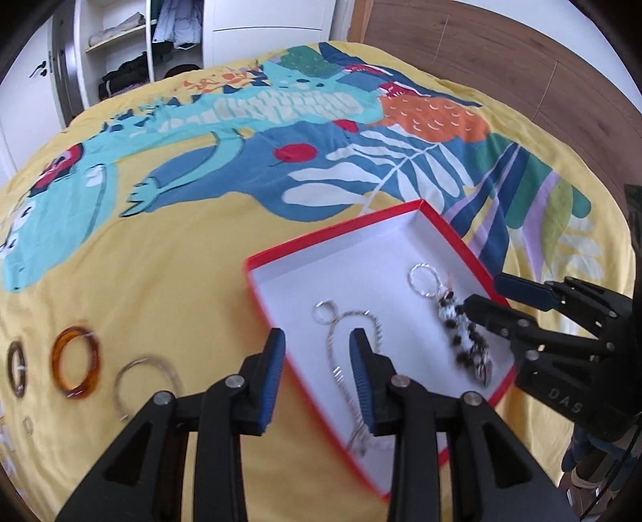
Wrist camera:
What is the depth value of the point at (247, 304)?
196mm

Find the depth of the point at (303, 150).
332mm

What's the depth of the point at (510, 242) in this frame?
265mm

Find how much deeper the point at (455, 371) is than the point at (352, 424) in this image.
30mm

